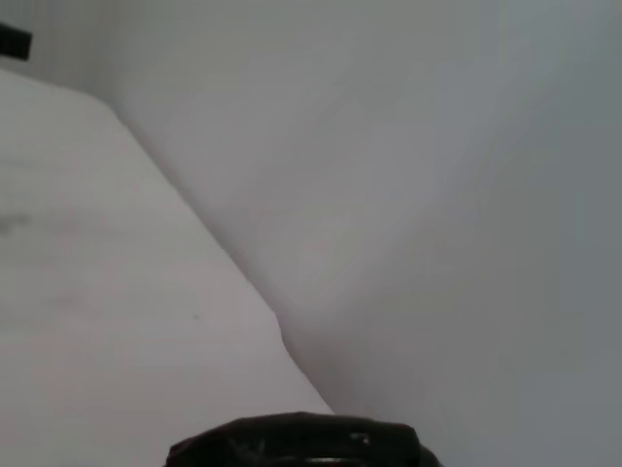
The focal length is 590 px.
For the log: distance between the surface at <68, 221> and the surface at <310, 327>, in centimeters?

About 22.4 centimeters.

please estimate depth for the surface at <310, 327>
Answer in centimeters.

About 53.7 centimeters.

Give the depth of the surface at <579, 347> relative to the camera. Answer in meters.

About 0.399 meters.

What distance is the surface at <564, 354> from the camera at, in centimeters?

About 40.5 centimeters.

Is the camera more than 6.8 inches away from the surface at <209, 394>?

Yes.

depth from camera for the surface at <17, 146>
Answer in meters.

About 0.522 meters.

